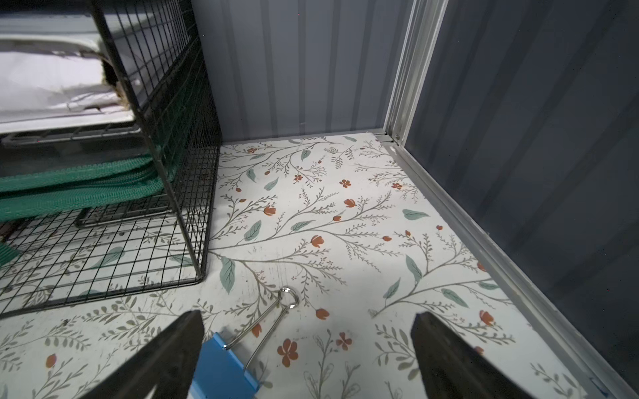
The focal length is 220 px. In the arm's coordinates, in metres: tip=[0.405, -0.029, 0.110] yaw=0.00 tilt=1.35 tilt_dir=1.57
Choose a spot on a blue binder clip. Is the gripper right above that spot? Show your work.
Blue binder clip: pixel (223, 378)
Spot straight below the gripper: (307, 389)
Gap right in the image ≈ -0.057 m
Gap up in the image ≈ 0.001 m
Image right, in the arm's axes = (cos(yaw), sin(yaw)) = (cos(0.00), sin(0.00)) = (1.000, 0.000)
Image up, in the arm's axes = (-sin(yaw), cos(yaw)) = (0.000, 1.000)
Move = gap right × image right + gap up × image up = -0.057 × (1.000, 0.000) + 0.001 × (0.000, 1.000) = (-0.057, 0.001) m
Target = tip + move = (0.405, -0.029) + (-0.057, 0.001) = (0.348, -0.028) m
Length of the move = √((-0.057)² + 0.001²) = 0.057 m
Lined up (within 0.02 m)? 0.057 ≥ 0.02, so no
